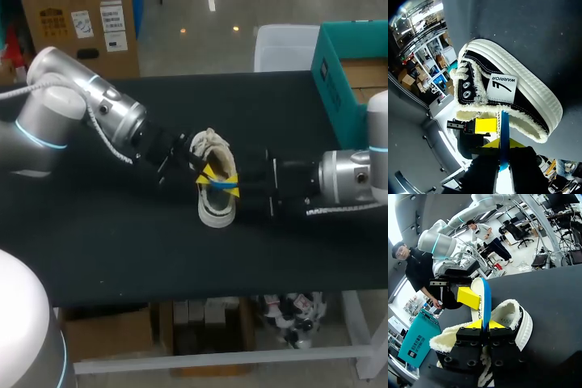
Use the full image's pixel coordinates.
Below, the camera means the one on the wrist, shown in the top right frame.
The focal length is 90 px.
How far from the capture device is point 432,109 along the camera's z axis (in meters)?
3.09

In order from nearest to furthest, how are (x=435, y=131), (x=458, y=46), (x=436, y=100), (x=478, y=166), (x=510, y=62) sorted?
(x=478, y=166) < (x=510, y=62) < (x=458, y=46) < (x=435, y=131) < (x=436, y=100)

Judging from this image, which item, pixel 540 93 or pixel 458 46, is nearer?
pixel 540 93

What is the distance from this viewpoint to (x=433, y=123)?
292.3 cm

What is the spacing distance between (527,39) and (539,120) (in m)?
0.10

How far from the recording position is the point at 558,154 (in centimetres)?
14.7

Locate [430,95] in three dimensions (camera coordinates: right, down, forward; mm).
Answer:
(-2123, -93, 2994)

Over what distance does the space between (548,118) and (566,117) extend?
4.6 cm

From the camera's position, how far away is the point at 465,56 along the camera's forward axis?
156 millimetres

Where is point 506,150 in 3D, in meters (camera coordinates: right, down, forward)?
(0.020, 0.055, 0.079)

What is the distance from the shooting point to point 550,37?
0.176 feet

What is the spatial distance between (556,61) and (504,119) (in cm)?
8.7

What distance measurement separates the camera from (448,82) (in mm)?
1925

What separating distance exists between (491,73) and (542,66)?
0.211 ft

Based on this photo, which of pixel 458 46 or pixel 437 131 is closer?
pixel 458 46

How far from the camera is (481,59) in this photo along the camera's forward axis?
133 millimetres

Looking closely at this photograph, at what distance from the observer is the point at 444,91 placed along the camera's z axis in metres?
3.10

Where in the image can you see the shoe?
[509,100]
